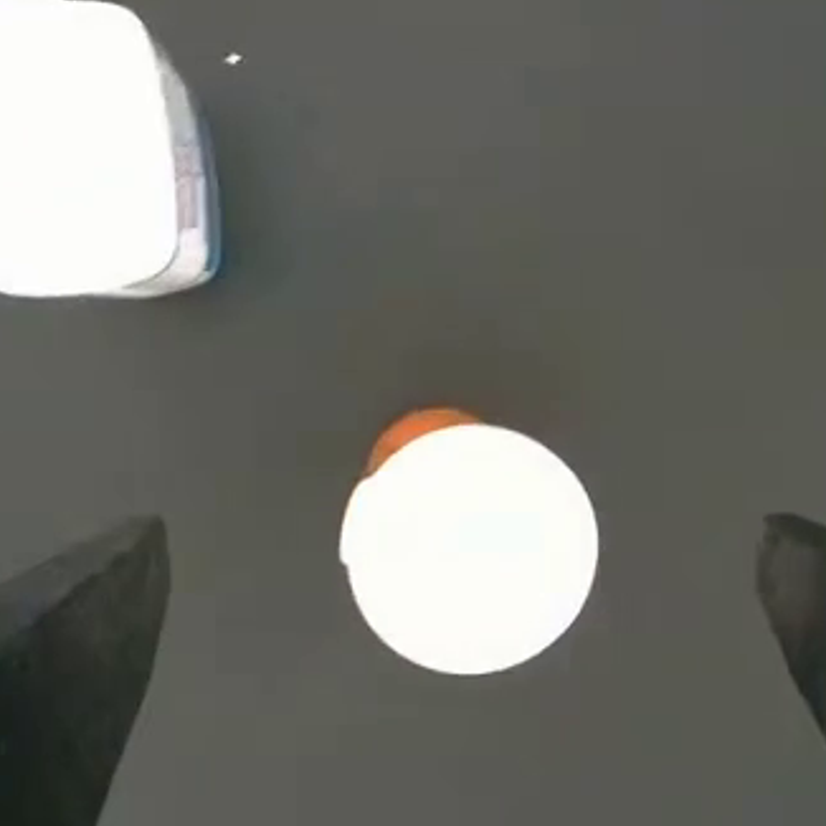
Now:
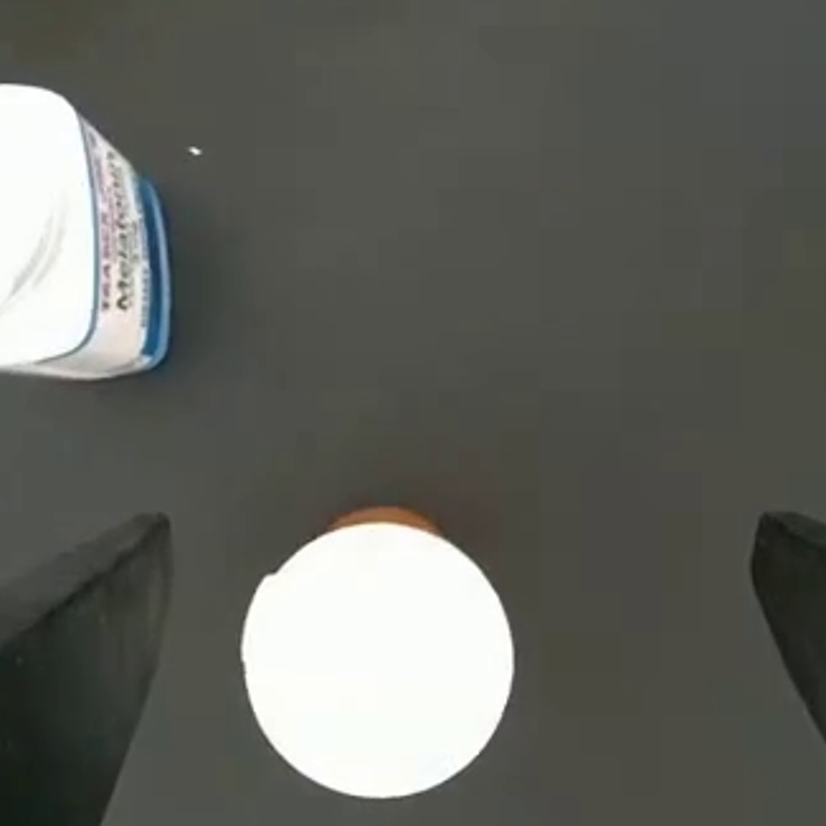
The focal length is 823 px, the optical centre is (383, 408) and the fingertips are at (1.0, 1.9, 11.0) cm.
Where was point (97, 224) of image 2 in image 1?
[173, 147]
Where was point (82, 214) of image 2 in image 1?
[159, 138]
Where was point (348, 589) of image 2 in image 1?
[442, 499]
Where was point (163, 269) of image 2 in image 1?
[213, 179]
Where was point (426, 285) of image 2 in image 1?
[468, 186]
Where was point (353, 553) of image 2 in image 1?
[440, 466]
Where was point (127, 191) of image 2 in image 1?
[184, 104]
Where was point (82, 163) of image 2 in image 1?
[155, 82]
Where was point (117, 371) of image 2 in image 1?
[177, 287]
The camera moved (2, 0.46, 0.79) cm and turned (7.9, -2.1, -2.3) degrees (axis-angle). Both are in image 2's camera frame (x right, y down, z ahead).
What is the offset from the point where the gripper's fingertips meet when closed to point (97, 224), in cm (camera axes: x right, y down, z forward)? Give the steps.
In image 1: (173, 147)
Lens distortion: small
Without the rotation = (173, 147) rotated by (-7.9, 2.1, 2.3) degrees = (219, 262)
Parallax in x = 219 - 97 = 122 px
Pixels from centre = 219 - 383 = -164 px
Depth = (focal length * move right - pixels from centre * move ahead) / parallax = (823 * 2 - (-164) * 0.79) / 122 = (1646 - (-129.56)) / 122 = 1775.56 / 122 = 14.6 cm
Right of the camera = (x - centre x) * depth / focal length = (97 - 383) * 14.6 / 823 = -5.1 cm
Down from the camera = (y - centre y) * depth / focal length = (224 - 408) * 14.6 / 823 = -3.3 cm
From the fingertips = (right, down, depth) - fingertips = (-5.1, -3.3, 14.6) - (1.0, 1.9, 11.0) = (-6.1, -5.2, 3.6) cm
Between the fingers? no
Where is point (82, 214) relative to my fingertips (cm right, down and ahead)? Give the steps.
In image 1: (159, 138)
Lens distortion: small
Without the rotation = (159, 138) rotated by (-7.9, 2.1, 2.3) degrees = (207, 253)
Parallax in x = 207 - 82 = 125 px
Pixels from centre = 207 - 383 = -176 px
Depth = (focal length * move right - pixels from centre * move ahead) / parallax = (823 * 2 - (-176) * 0.79) / 125 = (1646 - (-139.04)) / 125 = 1785.04 / 125 = 14.3 cm
Right of the camera = (x - centre x) * depth / focal length = (82 - 383) * 14.3 / 823 = -5.2 cm
Down from the camera = (y - centre y) * depth / focal length = (214 - 408) * 14.3 / 823 = -3.4 cm
From the fingertips = (right, down, depth) - fingertips = (-5.2, -3.4, 14.3) - (1.0, 1.9, 11.0) = (-6.2, -5.3, 3.3) cm
Between the fingers? no
